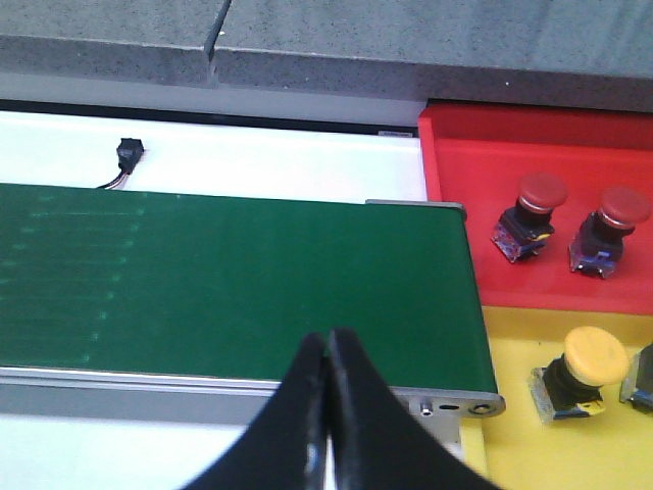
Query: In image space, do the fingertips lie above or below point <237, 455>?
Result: Above.
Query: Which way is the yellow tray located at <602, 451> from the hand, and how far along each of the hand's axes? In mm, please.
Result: Right: 184 millimetres; down: 187 millimetres; forward: 172 millimetres.
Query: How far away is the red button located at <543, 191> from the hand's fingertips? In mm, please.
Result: 335 millimetres.
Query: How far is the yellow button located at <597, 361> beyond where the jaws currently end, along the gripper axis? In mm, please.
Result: 159 millimetres.
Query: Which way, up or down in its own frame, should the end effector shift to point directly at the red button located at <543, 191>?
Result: Down.
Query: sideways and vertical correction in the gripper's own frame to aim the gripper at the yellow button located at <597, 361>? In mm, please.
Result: Right: 159 millimetres; down: 106 millimetres.
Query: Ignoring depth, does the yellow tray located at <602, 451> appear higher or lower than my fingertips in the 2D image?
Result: Lower.
